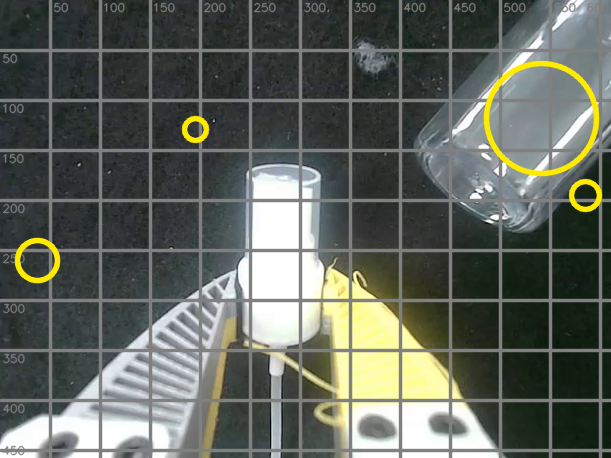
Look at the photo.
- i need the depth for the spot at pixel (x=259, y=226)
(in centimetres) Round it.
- 12 centimeters
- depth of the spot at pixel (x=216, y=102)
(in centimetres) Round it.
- 15 centimeters
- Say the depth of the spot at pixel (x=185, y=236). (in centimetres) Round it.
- 15 centimeters
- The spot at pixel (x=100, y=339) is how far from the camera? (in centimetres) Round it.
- 15 centimeters
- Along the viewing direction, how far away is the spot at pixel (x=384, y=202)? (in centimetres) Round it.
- 15 centimeters
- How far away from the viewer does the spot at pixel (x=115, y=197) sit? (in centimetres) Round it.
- 15 centimeters
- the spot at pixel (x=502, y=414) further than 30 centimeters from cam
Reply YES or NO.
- NO
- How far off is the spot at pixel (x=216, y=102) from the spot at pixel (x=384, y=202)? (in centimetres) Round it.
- 7 centimeters
